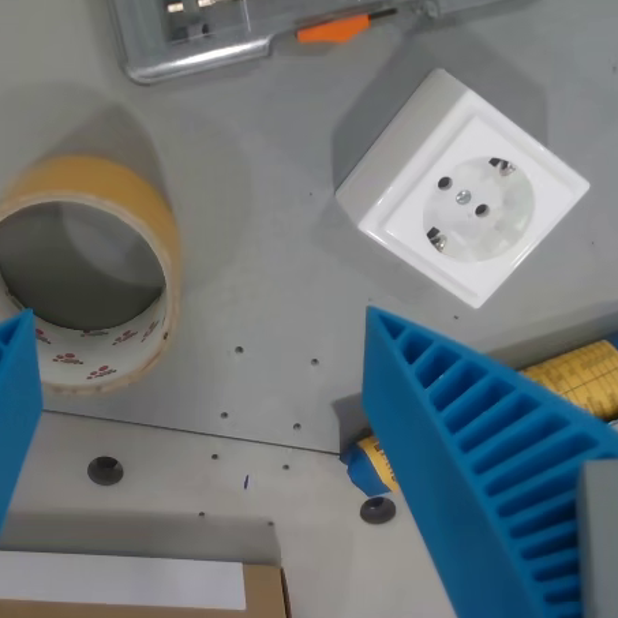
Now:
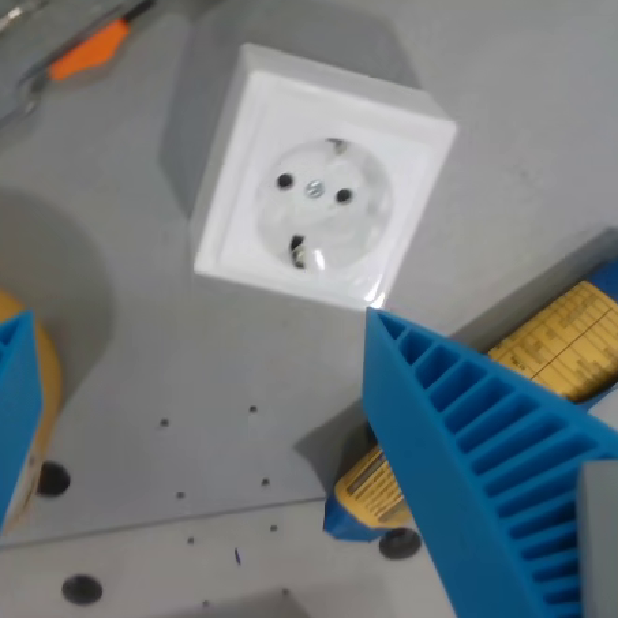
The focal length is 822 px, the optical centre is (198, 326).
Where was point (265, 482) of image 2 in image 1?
[297, 426]
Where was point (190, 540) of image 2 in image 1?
[214, 456]
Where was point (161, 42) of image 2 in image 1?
[378, 43]
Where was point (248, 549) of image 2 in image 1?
[259, 478]
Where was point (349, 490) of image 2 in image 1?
[376, 448]
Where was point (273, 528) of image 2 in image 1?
[285, 467]
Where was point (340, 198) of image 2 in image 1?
[478, 210]
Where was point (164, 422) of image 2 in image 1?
[239, 349]
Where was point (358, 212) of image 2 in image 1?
[487, 225]
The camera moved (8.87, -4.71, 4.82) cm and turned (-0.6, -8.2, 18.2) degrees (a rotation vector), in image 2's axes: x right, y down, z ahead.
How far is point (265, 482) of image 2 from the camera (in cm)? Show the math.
Same point in image 1: (297, 426)
Lens distortion: small
Without the rotation = (297, 426) rotated by (0.6, 8.2, -18.2) degrees = (443, 364)
Disparity in x = 443 − 265 = 178 px
Pixels from centre = 443 − 198 = 245 px
Depth = (focal length × move right − pixels from centre × move ahead) ÷ disparity = (822 × 8.87 − 245 × 4.82) ÷ 178 = (7291.14 − 1180.9) ÷ 178 = 6110.24 ÷ 178 = 34.3 cm
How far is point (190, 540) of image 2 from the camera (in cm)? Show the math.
Same point in image 1: (214, 456)
Lens distortion: small
Without the rotation = (214, 456) rotated by (0.6, 8.2, -18.2) degrees = (370, 419)
Disparity in x = 370 − 190 = 180 px
Pixels from centre = 370 − 198 = 172 px
Depth = (focal length × move right − pixels from centre × move ahead) ÷ disparity = (822 × 8.87 − 172 × 4.82) ÷ 180 = (7291.14 − 829.04) ÷ 180 = 6462.1 ÷ 180 = 35.9 cm
